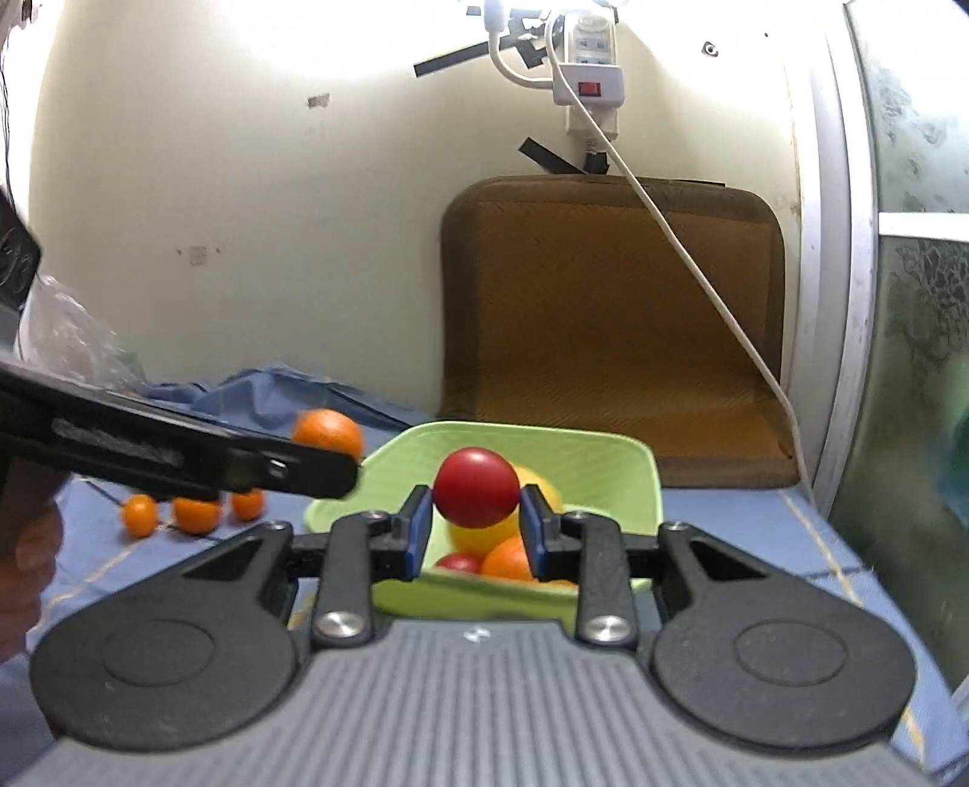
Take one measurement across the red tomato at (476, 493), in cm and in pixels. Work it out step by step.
Real size ~ 2.6 cm
Endpoints: (476, 447), (476, 527)
Size in pixels = 527 - 447 = 80 px
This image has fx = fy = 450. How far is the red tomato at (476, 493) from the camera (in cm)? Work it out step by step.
Depth = focal length * real size / size in pixels = 450 * 2.6 / 80 = 14.6 cm
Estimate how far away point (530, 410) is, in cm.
48.6
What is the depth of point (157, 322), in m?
0.563
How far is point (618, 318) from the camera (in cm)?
44.6
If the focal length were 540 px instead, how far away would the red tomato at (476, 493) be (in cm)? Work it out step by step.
Depth = focal length * real size / size in pixels = 540 * 2.6 / 80 = 17.6 cm
